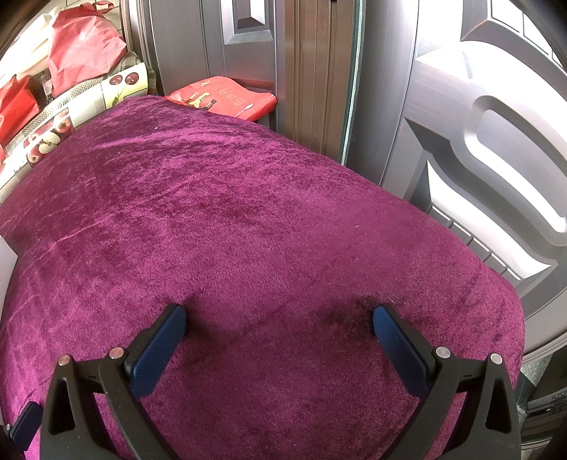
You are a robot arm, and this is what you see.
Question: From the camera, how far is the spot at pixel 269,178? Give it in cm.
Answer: roughly 16.3 centimetres

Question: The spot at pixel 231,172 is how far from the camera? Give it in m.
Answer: roughly 0.171 metres

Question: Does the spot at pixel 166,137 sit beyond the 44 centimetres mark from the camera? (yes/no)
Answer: no

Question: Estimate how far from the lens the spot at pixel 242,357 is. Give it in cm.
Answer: roughly 8.8 centimetres

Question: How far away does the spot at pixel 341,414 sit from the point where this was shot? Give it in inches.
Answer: roughly 2.8 inches

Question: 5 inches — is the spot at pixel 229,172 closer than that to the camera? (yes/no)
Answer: no

